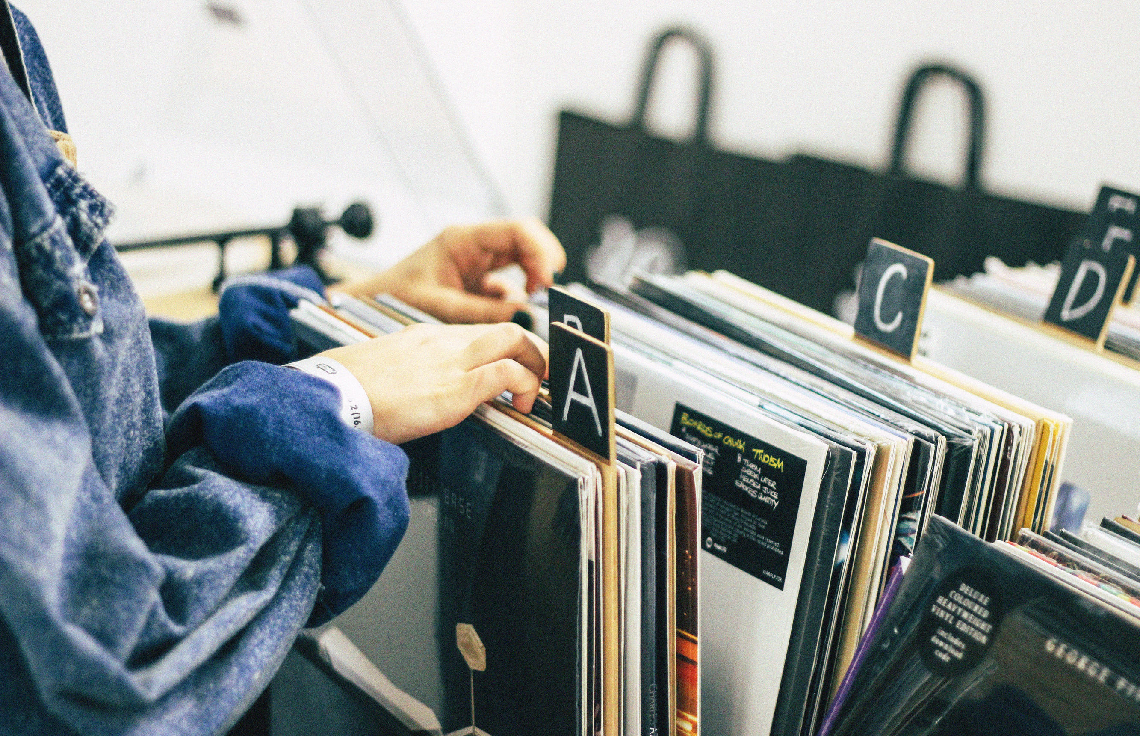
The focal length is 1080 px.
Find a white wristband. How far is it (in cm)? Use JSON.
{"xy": [346, 388], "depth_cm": 72.2}
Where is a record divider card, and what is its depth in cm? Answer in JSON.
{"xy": [893, 298], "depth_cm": 87.1}
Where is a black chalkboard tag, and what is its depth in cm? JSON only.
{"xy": [581, 389], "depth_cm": 69.0}
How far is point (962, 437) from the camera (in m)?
0.745
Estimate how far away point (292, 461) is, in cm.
66.5
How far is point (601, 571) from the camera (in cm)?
69.3
